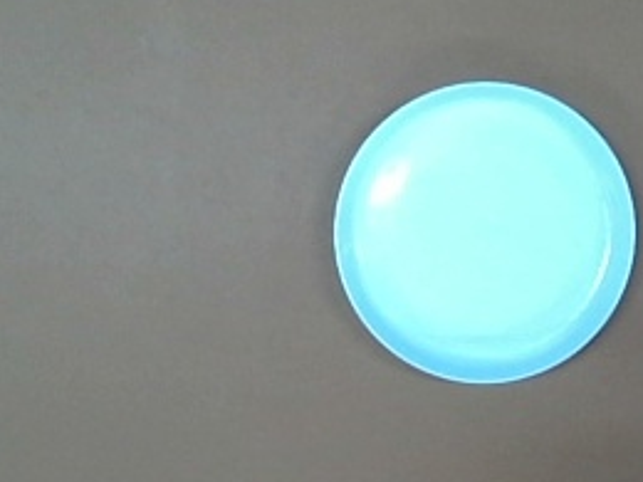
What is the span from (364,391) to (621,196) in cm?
20.4

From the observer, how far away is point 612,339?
590 mm

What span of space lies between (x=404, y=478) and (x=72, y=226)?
26.8 centimetres

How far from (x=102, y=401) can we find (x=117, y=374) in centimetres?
2.1

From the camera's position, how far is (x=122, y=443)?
642mm

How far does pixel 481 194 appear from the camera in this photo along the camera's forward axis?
59.7 cm

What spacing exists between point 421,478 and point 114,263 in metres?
0.24

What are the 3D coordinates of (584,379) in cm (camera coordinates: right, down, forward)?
(16.8, 8.8, 59.3)

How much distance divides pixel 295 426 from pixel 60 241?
19.2cm

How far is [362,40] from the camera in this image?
24.17 inches

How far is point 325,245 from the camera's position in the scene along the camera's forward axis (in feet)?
2.03

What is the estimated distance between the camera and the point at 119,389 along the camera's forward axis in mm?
642

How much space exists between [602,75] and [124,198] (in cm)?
31.3

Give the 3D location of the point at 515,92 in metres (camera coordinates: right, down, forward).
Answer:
(0.119, -0.090, 0.584)

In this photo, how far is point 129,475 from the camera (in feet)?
2.11

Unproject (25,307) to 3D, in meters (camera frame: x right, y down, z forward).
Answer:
(-0.189, 0.045, 0.651)

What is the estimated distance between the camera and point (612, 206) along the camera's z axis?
1.892ft

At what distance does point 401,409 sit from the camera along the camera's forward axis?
612 millimetres
